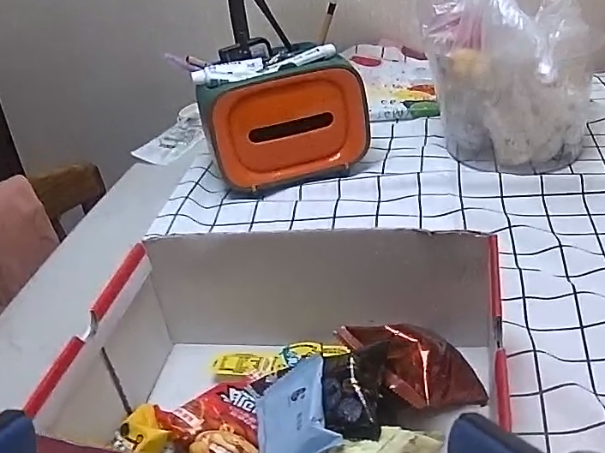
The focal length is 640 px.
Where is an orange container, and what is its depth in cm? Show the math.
Location: (298, 124)
Edge pixels: (210, 144), (367, 109)
Apparent size = sqrt((367 - 210)**2 + (144 - 109)**2) = 161 px
Actual size ~ 18.9 cm
Distance from the camera = focal length * actual size / apparent size = 640 * 18.9 / 161 = 75.1 cm
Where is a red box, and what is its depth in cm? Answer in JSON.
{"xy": [188, 298], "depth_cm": 53.0}
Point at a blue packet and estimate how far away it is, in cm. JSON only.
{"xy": [293, 437], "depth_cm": 36.3}
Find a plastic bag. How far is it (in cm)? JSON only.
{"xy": [512, 78], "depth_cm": 63.5}
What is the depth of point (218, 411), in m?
0.416
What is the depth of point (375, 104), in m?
0.899
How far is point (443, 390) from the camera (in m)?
0.386
